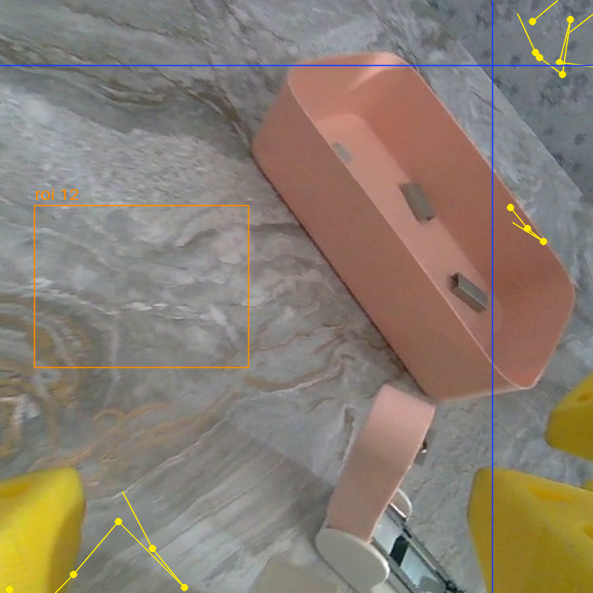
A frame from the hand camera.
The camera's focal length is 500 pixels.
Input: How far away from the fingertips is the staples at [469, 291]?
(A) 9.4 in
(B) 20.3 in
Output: A
